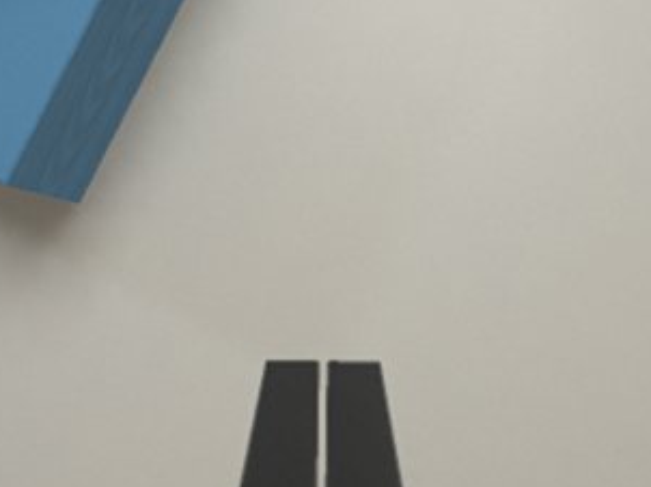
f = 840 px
How far is the spot at (132, 291) from me, looking through this camera, in m?

approx. 0.277 metres

What distance is there between the spot at (414, 266) and the spot at (499, 436), in m?

approx. 0.060 metres

Where along the depth axis is the spot at (412, 22), counting from the camera, in m?

approx. 0.273 metres

